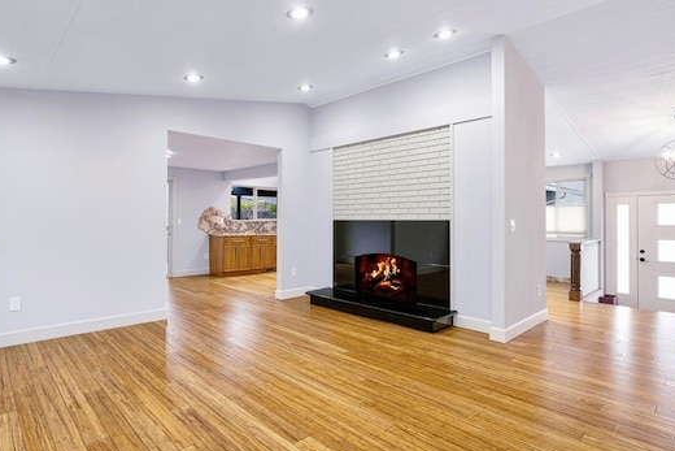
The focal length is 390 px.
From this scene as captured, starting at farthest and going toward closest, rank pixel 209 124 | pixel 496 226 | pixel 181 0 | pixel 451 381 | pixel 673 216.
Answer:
pixel 673 216 > pixel 209 124 > pixel 496 226 > pixel 451 381 > pixel 181 0

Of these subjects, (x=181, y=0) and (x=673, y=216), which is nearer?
(x=181, y=0)

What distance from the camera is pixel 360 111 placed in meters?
5.17

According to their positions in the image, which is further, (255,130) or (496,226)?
(255,130)

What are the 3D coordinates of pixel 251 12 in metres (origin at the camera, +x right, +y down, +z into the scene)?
(-0.61, -1.50, 2.68)

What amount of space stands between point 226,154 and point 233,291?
2.25 m

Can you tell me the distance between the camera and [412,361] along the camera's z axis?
10.7 ft

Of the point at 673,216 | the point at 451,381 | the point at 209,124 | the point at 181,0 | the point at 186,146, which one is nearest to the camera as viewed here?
the point at 181,0

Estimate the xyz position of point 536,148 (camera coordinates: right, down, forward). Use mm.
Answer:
(2198, -855, 4427)

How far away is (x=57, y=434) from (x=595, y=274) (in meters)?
8.12

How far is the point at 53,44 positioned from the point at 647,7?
15.0 feet

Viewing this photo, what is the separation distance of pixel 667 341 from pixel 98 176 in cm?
590

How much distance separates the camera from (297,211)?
570 cm

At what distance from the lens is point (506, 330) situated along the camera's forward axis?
3.81 m

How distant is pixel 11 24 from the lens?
7.69ft

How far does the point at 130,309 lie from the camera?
4260mm

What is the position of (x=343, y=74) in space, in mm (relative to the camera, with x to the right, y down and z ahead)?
(57, -1708, 4382)

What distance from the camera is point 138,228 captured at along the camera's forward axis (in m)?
4.29

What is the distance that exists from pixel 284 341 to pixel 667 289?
7.19 m

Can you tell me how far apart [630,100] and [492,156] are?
2.61 metres

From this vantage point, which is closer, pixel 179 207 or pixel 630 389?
pixel 630 389

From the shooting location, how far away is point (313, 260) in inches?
231

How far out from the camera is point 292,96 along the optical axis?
5.18 m
